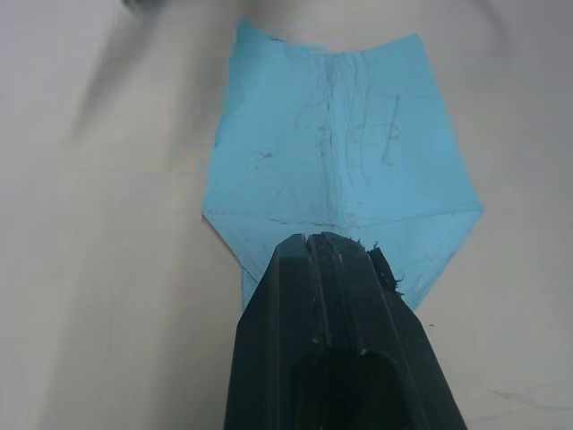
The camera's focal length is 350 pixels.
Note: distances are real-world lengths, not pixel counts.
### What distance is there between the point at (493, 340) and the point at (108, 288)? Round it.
Around 4 inches.

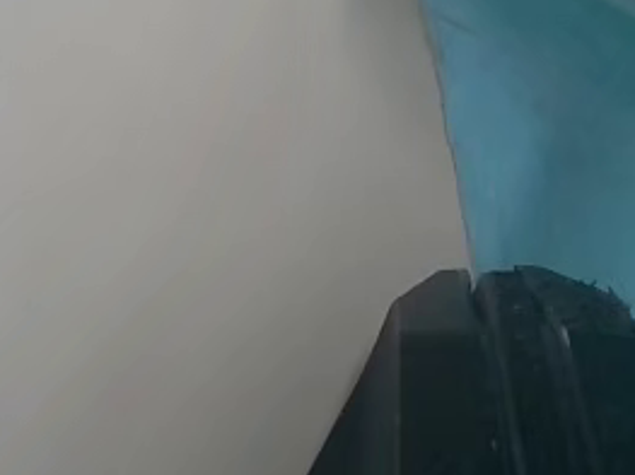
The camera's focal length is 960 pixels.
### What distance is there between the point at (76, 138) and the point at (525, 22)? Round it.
Around 2 inches.

